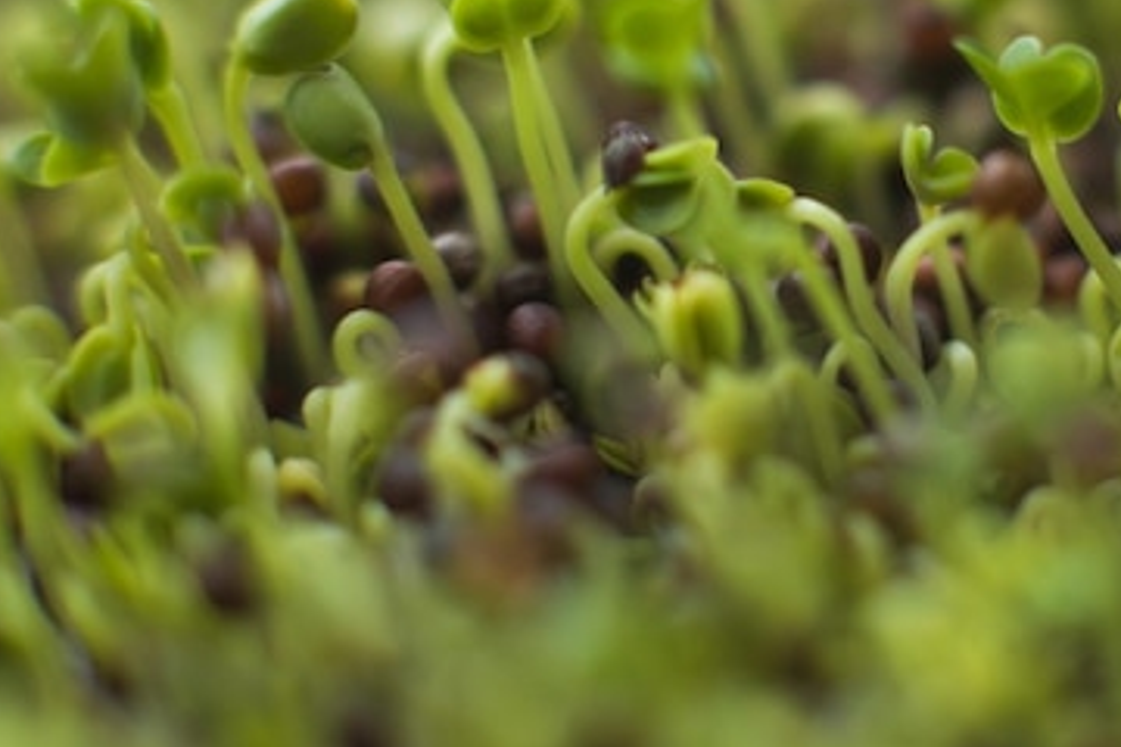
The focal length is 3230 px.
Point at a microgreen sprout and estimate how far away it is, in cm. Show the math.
Pixel: (368, 147)
Edge pixels: (306, 73), (474, 334)
Size in pixels = sqrt((474 - 306)^2 + (334 - 73)^2) = 310 px
Real size: about 1.1 cm
Depth = focal length * real size / size in pixels = 3230 * 1.1 / 310 = 11.5 cm
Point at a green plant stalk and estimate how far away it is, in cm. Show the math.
Pixel: (288, 244)
Edge pixels: (228, 57), (325, 378)
Size in pixels = sqrt((325 - 228)^2 + (378 - 57)^2) = 335 px
Real size: about 1.3 cm
Depth = focal length * real size / size in pixels = 3230 * 1.3 / 335 = 12.5 cm
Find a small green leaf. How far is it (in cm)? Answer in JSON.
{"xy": [91, 82], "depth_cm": 11.1}
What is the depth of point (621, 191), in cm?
11.4
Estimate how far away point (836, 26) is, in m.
0.147
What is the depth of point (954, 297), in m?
0.118
